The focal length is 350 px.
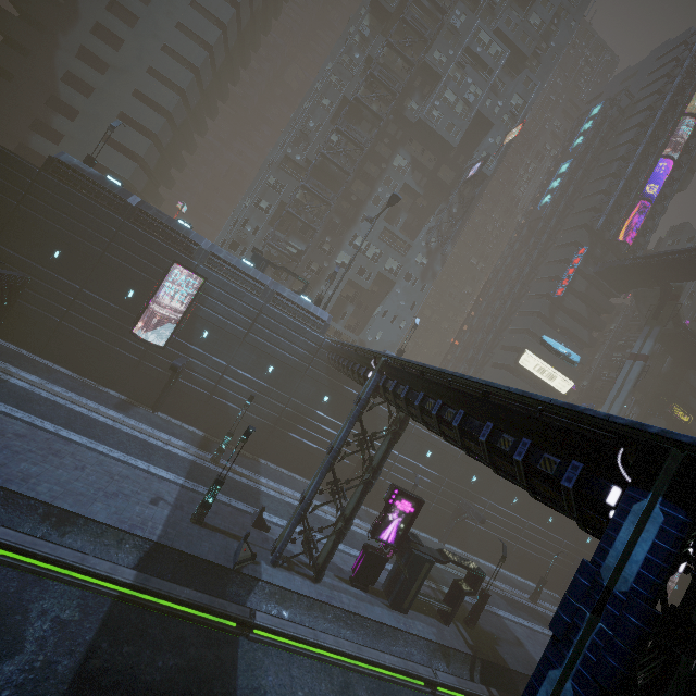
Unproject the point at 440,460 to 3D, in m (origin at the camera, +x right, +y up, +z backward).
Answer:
(9.41, -11.39, -35.22)

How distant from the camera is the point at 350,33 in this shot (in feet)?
151

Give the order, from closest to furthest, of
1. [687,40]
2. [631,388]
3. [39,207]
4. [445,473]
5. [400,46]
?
[39,207], [445,473], [631,388], [400,46], [687,40]

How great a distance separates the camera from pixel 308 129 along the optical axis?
42.5 meters

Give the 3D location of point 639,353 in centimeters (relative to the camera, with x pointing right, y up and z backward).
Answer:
(3794, -78, -4522)

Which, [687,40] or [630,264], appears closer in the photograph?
[630,264]

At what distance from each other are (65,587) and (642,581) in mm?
16774

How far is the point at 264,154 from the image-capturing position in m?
72.3

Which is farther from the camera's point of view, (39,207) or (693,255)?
(693,255)

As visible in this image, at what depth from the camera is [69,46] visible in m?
36.1

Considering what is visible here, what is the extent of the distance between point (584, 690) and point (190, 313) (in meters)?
29.3

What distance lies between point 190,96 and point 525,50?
147 feet

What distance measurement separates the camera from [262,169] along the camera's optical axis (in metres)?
44.7

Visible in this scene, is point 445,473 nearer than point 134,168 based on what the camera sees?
Yes

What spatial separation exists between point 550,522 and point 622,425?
4211 cm

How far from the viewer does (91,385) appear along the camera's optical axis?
2605cm

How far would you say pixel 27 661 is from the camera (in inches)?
386

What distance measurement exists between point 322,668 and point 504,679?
12.7 meters

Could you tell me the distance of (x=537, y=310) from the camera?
166 feet

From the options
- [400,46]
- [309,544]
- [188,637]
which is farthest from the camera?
[400,46]

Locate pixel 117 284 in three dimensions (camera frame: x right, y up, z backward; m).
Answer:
(-17.68, 4.89, -26.75)

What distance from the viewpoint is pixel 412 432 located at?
33938mm

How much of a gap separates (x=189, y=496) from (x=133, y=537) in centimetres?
474
